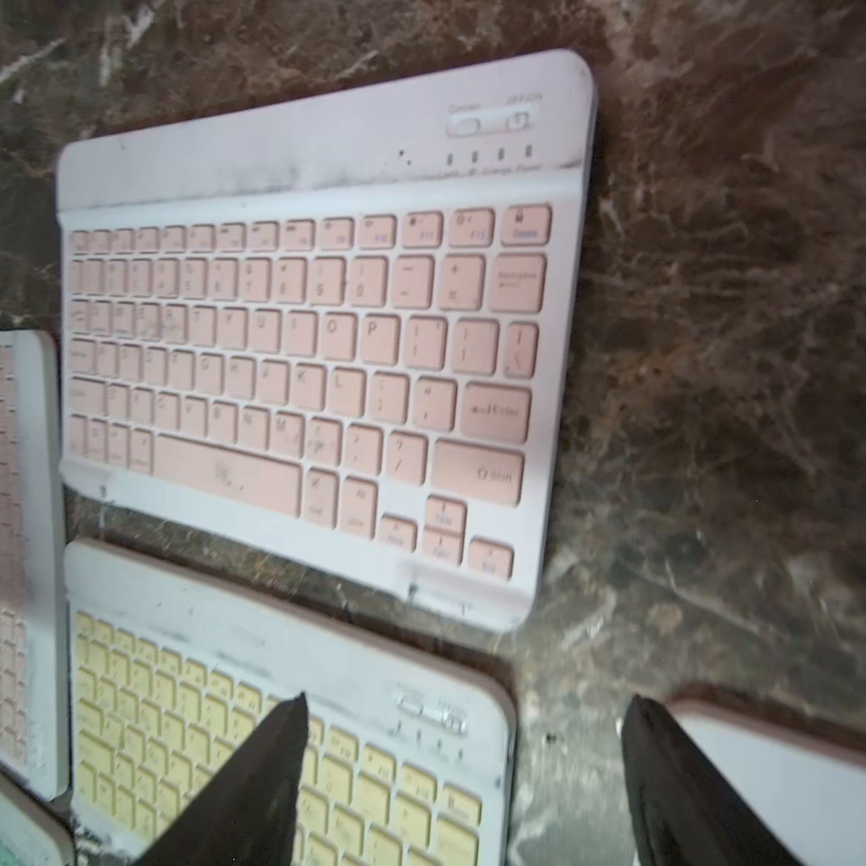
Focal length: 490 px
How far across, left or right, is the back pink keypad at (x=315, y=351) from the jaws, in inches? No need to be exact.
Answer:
2 inches left.
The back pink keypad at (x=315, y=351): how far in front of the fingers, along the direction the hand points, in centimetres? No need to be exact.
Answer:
10 centimetres.
